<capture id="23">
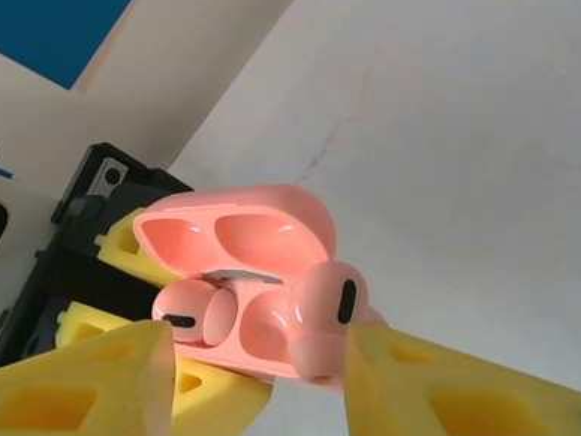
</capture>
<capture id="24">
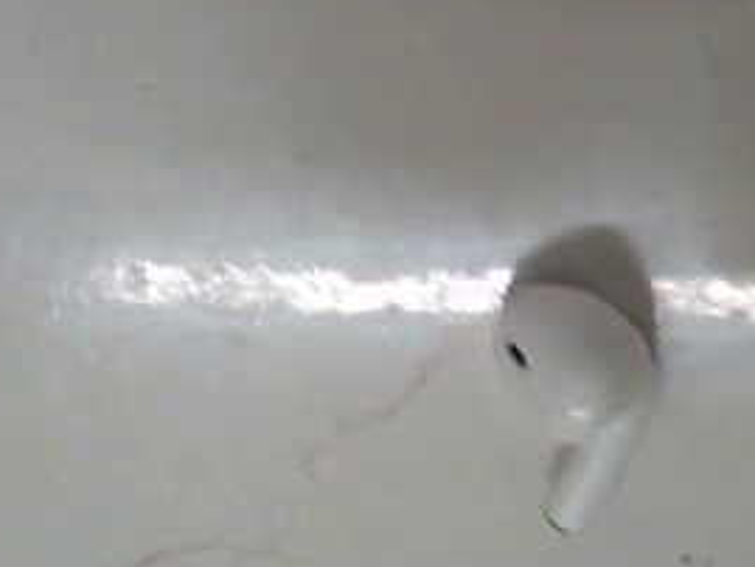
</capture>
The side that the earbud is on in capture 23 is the left.
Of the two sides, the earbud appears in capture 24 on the right.
